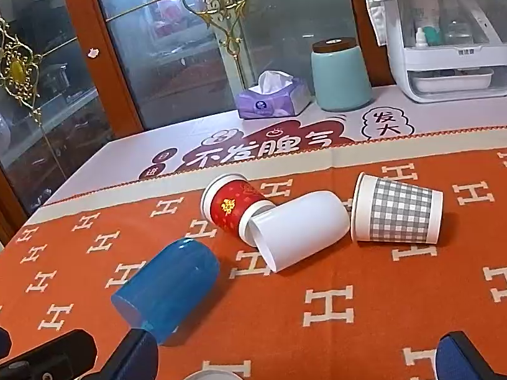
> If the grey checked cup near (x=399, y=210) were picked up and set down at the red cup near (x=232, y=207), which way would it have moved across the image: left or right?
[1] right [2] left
[2] left
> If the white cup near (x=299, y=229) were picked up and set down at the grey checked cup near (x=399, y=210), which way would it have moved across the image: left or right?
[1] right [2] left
[1] right
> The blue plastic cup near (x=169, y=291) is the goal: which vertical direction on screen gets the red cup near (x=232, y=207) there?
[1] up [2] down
[2] down
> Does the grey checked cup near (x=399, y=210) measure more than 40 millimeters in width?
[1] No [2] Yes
[2] Yes
